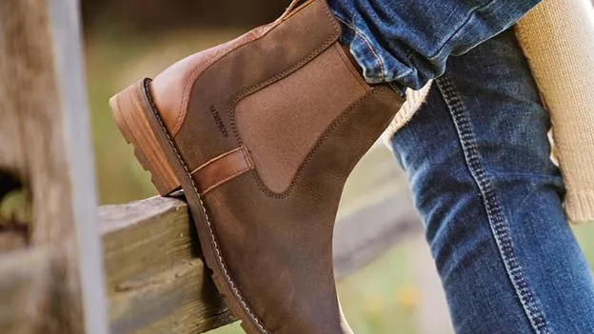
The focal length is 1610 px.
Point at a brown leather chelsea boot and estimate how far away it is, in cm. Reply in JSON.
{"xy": [270, 176], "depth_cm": 117.6}
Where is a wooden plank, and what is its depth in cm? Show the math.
Position in the image: (180, 273)
Endpoints: (108, 287), (417, 219)
Size in pixels = sqrt((417 - 108)**2 + (287 - 219)**2) = 316 px
Physical size ~ 22.3 cm
Depth = focal length * physical size / size in pixels = 1610 * 22.3 / 316 = 113.6 cm
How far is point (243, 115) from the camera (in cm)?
117.9
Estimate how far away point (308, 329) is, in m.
1.163
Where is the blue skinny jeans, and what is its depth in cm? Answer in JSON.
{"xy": [515, 182], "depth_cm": 125.9}
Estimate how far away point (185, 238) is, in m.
1.164
